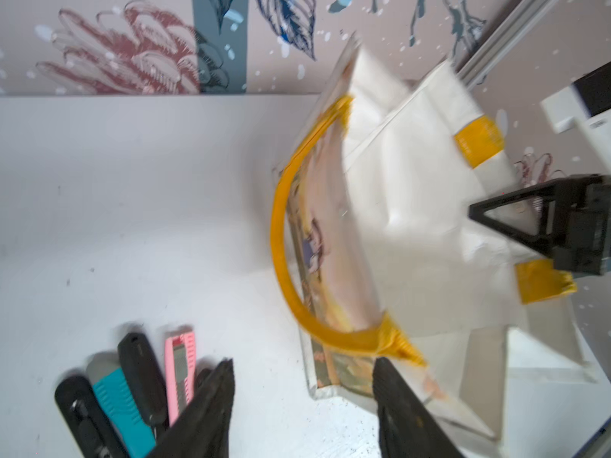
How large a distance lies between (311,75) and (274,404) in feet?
1.82

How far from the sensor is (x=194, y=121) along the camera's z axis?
16.73 inches

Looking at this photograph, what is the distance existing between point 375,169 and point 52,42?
465 millimetres

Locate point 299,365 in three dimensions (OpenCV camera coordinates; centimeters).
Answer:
(-0.7, 16.8, 34.0)

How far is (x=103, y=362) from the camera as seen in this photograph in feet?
0.89

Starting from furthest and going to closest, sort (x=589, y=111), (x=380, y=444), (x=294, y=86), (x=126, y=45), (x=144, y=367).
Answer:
(x=294, y=86)
(x=126, y=45)
(x=144, y=367)
(x=589, y=111)
(x=380, y=444)

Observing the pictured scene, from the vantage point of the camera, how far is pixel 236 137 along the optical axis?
0.44m

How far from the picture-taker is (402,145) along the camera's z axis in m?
0.25

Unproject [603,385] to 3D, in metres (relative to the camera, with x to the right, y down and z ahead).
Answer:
(0.550, 0.271, 0.491)

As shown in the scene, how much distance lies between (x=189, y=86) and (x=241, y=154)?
165 mm

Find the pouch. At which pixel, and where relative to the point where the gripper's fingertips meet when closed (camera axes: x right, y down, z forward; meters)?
(412, 198), offset (0.110, -0.078, 0.167)

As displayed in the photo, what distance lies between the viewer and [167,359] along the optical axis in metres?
0.28

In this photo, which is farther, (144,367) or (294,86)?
(294,86)

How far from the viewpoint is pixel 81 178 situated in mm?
339

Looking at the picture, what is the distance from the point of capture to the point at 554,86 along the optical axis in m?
0.54

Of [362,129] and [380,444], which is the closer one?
[380,444]

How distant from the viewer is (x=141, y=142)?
0.38 meters

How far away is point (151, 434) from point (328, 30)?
62.0cm
